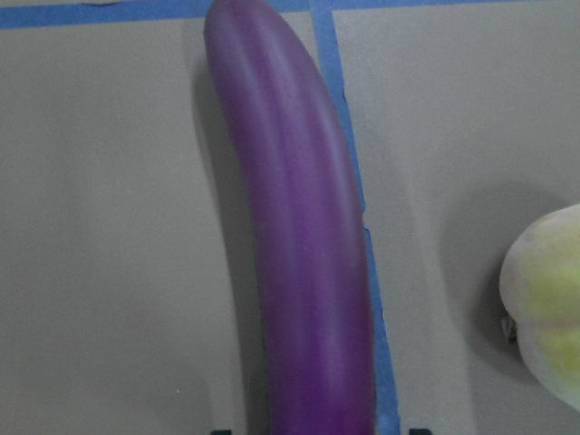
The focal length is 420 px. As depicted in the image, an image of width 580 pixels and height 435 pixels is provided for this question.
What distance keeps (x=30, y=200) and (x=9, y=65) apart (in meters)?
0.06

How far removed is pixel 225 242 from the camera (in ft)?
0.56

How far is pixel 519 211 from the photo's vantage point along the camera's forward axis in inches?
7.45

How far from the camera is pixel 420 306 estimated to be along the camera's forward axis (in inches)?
6.95

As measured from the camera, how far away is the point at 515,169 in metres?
0.19

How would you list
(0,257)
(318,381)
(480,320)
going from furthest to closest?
(480,320)
(0,257)
(318,381)

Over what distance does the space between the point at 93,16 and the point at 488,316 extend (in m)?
0.21

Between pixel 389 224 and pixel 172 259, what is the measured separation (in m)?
0.09

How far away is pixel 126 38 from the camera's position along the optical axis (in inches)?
7.03

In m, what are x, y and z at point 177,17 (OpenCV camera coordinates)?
(-0.049, -0.088, 0.183)

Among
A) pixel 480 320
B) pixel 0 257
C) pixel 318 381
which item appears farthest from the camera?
pixel 480 320

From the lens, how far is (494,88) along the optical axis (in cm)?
19.8

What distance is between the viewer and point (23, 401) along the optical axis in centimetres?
15.2

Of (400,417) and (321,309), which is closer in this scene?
(321,309)

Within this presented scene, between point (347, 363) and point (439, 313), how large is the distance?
6.2 cm

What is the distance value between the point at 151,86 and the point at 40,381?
122mm

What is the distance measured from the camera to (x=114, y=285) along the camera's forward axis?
0.533 ft

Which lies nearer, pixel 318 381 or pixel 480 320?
pixel 318 381

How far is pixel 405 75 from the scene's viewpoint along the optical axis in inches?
7.59

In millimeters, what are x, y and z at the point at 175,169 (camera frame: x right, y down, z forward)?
(-47, -21, 173)

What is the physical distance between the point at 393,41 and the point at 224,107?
0.09 metres

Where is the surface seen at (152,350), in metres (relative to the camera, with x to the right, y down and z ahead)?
(-0.052, 0.050, 0.160)
